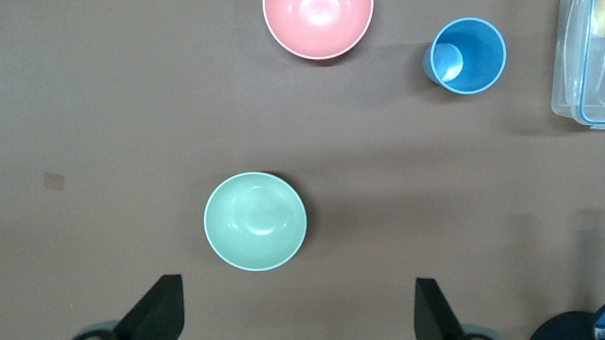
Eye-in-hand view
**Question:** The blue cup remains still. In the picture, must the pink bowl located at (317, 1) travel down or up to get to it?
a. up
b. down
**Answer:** b

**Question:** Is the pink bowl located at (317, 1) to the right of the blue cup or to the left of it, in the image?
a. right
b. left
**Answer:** b

